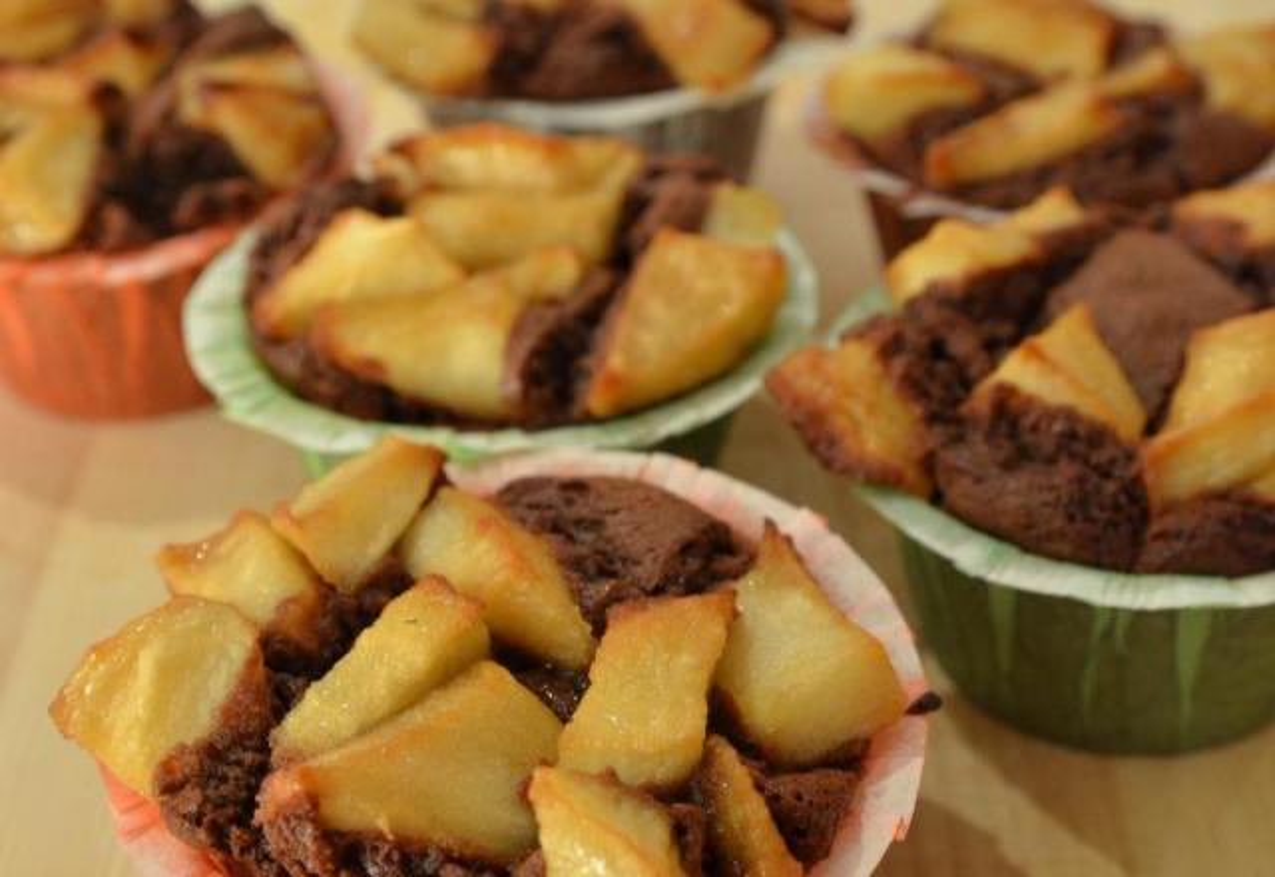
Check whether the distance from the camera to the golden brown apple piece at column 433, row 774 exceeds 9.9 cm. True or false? true
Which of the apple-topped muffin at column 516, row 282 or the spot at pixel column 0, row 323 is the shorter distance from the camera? the apple-topped muffin at column 516, row 282
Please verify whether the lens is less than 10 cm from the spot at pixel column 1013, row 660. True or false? false
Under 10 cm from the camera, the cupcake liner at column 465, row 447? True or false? false
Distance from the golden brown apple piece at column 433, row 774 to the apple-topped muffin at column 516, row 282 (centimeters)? 8.4 cm
